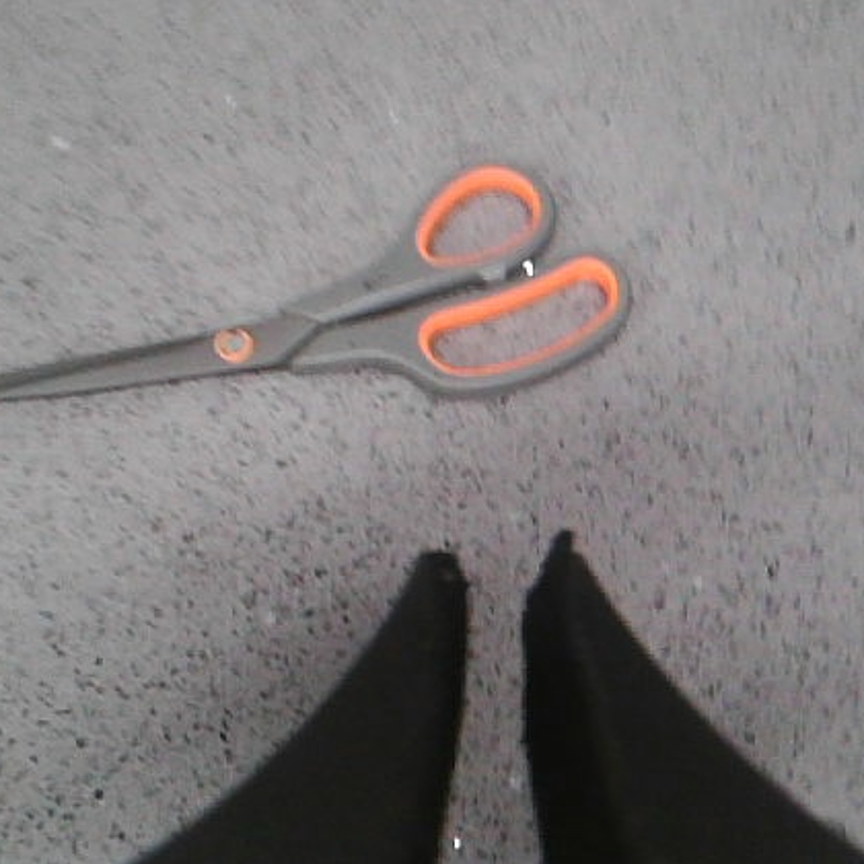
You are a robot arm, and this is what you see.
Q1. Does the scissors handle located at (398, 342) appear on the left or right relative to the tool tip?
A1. Left

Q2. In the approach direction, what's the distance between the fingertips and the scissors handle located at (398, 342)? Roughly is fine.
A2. 19 centimeters

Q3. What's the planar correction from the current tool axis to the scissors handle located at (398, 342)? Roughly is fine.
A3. Left: 3 centimeters, then down: 4 centimeters

